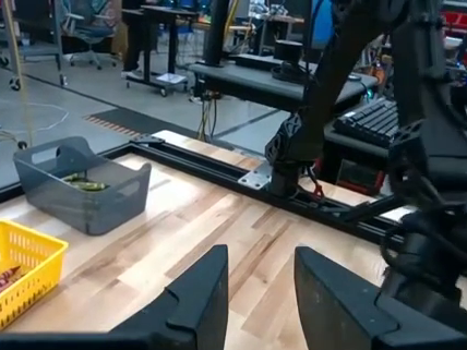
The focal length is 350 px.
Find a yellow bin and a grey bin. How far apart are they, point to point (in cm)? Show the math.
Yellow bin: pixel (6, 245), depth ≈ 45.5 cm
Grey bin: pixel (98, 210), depth ≈ 51.4 cm
Difference in the image plane ≈ 10.8 cm
Depth difference = 51.4 - 45.5 = 5.9 cm
Straight-line distance = √(difference in the image plane² + depth difference²) = √(10.8² + 5.9²) = 12.3 cm
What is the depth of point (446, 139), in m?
0.345
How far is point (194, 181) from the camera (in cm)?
73.8
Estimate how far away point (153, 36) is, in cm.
439.0
